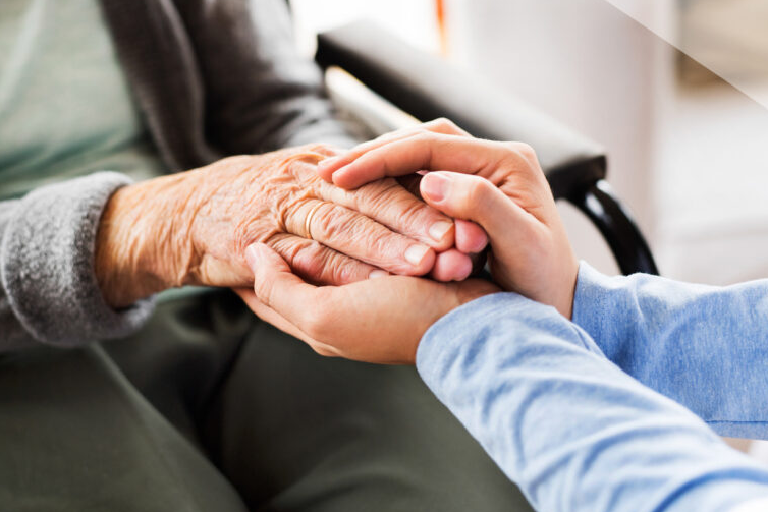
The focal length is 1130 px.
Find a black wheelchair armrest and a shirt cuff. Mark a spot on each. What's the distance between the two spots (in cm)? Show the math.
Black wheelchair armrest: at (488, 122), depth ≈ 61.0 cm
Shirt cuff: at (63, 264), depth ≈ 58.7 cm
Offset across the image ≈ 23.6 cm
Depth offset = 61.0 - 58.7 = 2.3 cm
Total distance = √(offset across the image² + depth offset²) = √(23.6² + 2.3²) = 23.7 cm
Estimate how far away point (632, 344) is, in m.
0.499
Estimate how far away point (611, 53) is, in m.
0.814
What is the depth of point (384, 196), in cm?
52.3
